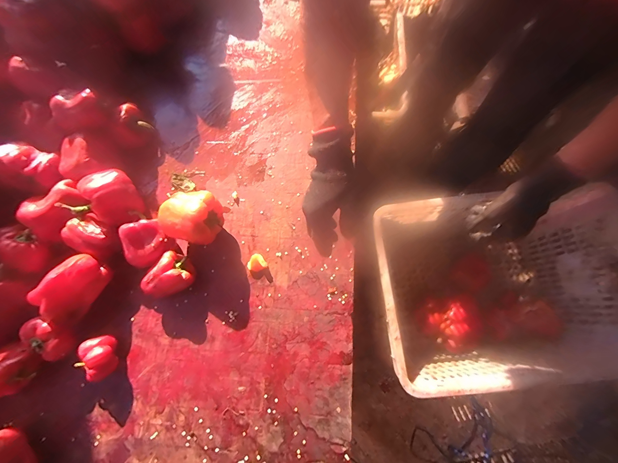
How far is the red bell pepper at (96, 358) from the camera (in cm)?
42.8
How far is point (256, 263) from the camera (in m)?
0.47
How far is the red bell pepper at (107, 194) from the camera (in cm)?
46.5
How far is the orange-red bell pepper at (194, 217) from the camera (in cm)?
46.6
